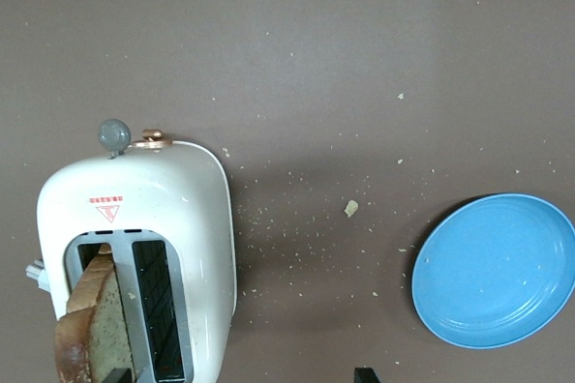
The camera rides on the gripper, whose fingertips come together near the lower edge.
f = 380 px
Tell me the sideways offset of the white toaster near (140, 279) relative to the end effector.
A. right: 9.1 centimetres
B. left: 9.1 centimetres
B.

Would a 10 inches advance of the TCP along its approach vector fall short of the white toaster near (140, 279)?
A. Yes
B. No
B.

